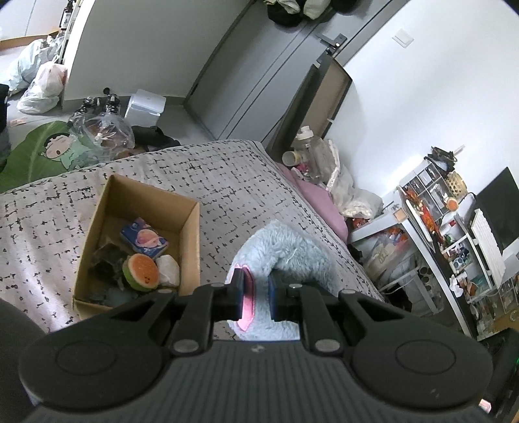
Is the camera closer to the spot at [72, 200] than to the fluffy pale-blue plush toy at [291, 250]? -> Nope.
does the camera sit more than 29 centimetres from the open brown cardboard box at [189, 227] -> Yep.
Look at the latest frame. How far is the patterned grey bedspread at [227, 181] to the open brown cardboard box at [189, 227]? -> 24.6 centimetres.
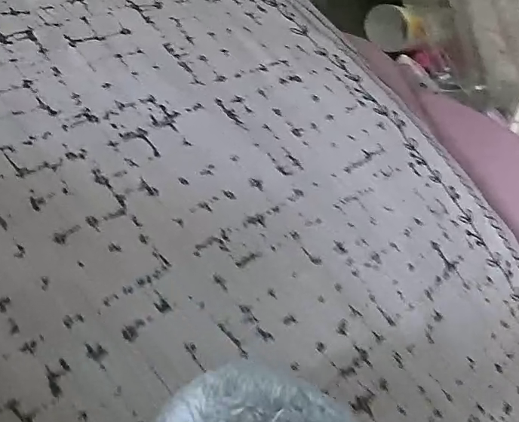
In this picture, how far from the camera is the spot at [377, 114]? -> 44.6 centimetres.
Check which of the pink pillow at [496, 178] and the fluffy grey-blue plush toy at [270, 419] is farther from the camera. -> The pink pillow.
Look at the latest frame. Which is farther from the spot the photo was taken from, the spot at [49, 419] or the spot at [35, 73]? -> The spot at [35, 73].
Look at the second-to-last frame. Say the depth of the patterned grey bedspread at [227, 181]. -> 59.6 centimetres.
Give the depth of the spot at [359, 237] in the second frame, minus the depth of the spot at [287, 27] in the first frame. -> -68.2 centimetres.
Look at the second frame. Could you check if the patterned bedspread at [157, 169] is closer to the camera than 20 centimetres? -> Nope.
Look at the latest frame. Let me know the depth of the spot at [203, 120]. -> 34.7 centimetres.
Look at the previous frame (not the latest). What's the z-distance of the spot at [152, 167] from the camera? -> 47.2 centimetres.
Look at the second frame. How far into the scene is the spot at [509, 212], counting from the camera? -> 51.7 centimetres.
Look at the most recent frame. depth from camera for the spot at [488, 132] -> 56.2 centimetres.
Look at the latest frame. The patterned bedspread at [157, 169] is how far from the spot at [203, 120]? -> 5.6 centimetres.
